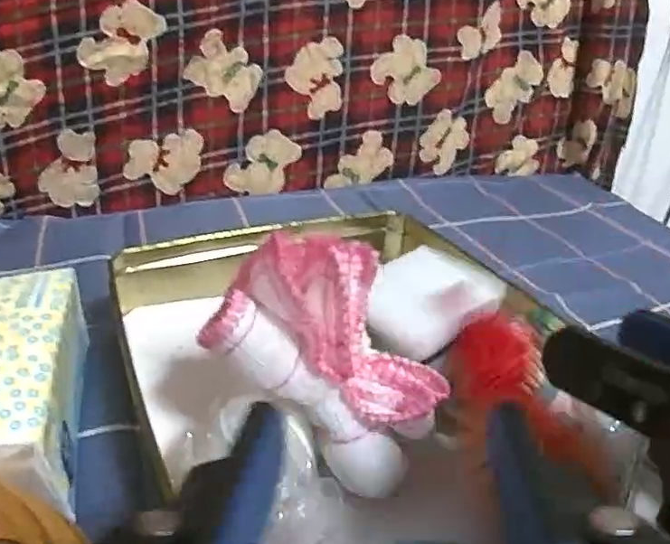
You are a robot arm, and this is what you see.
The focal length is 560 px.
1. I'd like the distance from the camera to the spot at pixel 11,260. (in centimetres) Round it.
Roughly 38 cm from the viewpoint.
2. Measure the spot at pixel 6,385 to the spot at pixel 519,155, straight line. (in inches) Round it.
I get 24 in.
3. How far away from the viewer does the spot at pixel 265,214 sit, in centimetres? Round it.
Roughly 48 cm from the viewpoint.
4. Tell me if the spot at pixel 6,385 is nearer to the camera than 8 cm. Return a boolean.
False
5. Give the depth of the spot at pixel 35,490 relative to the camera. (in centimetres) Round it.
Approximately 17 cm.
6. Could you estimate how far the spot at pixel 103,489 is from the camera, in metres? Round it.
The camera is 0.21 m from the spot at pixel 103,489.
